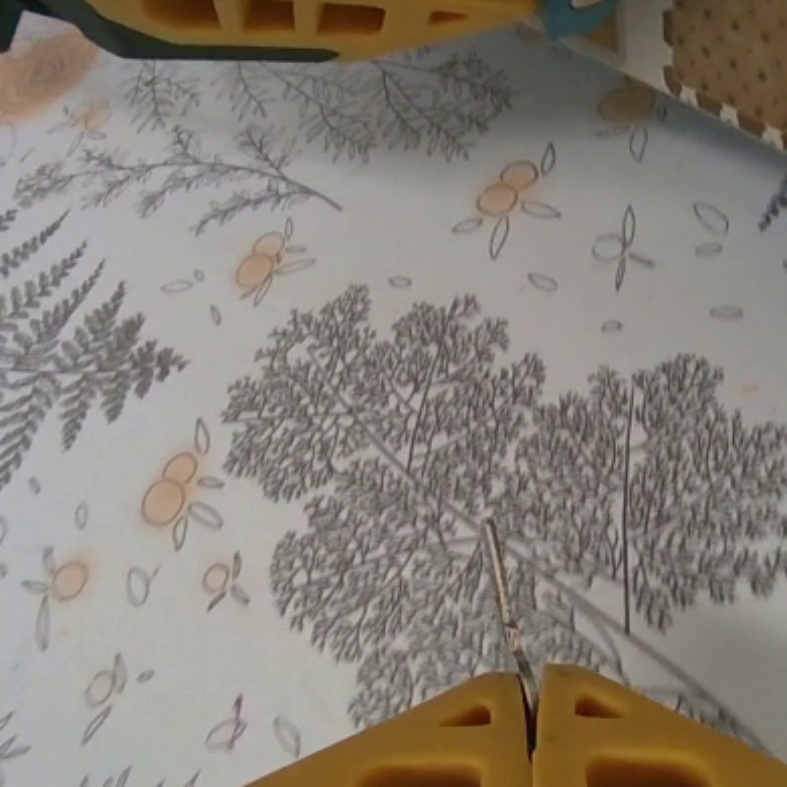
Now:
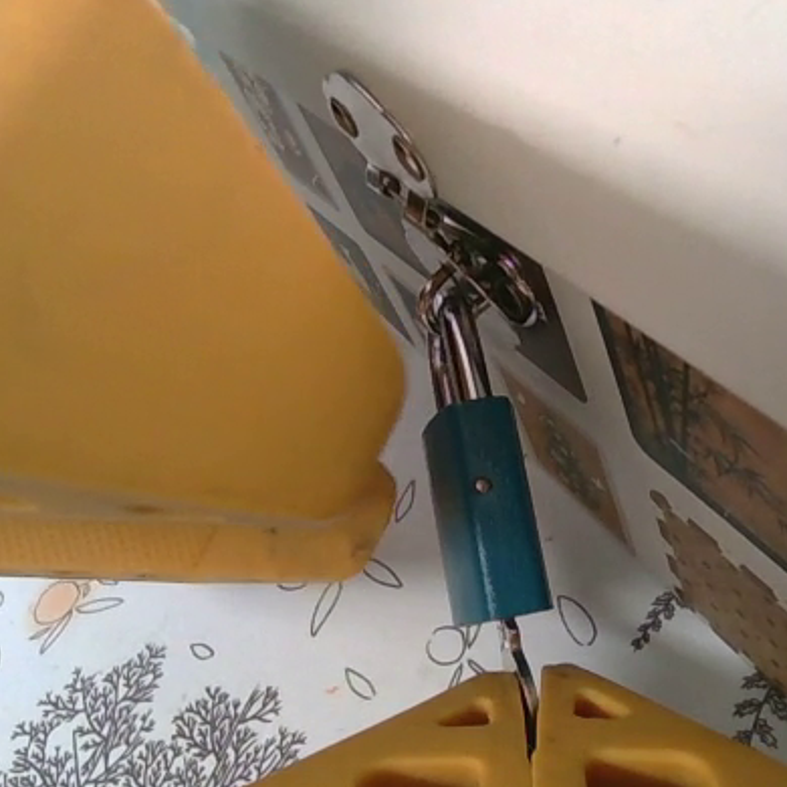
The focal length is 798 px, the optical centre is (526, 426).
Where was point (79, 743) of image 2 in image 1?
[316, 354]
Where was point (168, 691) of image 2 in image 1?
[380, 311]
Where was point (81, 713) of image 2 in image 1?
[309, 336]
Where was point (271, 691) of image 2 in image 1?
[469, 297]
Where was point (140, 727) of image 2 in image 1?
[364, 336]
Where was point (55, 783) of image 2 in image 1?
[306, 380]
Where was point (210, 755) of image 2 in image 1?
[432, 343]
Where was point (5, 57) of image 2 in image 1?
out of view
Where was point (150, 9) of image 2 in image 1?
out of view
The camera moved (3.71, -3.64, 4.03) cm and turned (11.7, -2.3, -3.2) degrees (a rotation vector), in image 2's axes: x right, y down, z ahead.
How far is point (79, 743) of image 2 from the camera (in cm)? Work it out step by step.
In image 1: (316, 354)
Lens distortion: small
Corrected for the turn = (316, 354) rotated by (-11.7, 2.3, 3.2) degrees = (350, 507)
Disparity in x = 350 - 79 = 271 px
Pixels from centre = 350 - 526 = -176 px
Depth = (focal length · move right - pixels from centre · move ahead) / disparity = (798 · 3.71 - (-176) · 4.03) / 271 = (2960.58 - (-709.28)) / 271 = 3669.86 / 271 = 13.5 cm
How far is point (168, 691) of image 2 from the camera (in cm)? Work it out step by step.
In image 1: (380, 311)
Lens distortion: small
Corrected for the turn = (380, 311) rotated by (-11.7, 2.3, 3.2) degrees = (416, 468)
Disparity in x = 416 - 168 = 248 px
Pixels from centre = 416 - 526 = -110 px
Depth = (focal length · move right - pixels from centre · move ahead) / disparity = (798 · 3.71 - (-110) · 4.03) / 248 = (2960.58 - (-443.3)) / 248 = 3403.88 / 248 = 13.7 cm
